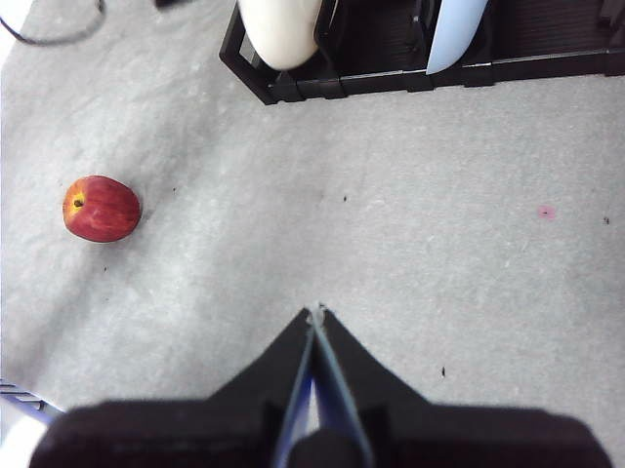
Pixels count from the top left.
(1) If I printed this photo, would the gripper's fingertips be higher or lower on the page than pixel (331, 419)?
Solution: In the photo, the gripper's fingertips appear higher than pixel (331, 419).
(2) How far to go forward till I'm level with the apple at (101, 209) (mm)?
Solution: 323 millimeters from the fingertips.
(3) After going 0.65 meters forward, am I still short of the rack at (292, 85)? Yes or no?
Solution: no
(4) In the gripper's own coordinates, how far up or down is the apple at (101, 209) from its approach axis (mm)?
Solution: It's 71 millimeters down.
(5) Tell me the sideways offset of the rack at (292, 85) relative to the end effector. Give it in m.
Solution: It's 0.026 meters left.
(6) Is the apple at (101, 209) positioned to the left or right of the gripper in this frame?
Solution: I'd say left.
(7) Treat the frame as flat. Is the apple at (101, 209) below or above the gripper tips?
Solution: The apple at (101, 209) appears above the gripper tips in the frame.
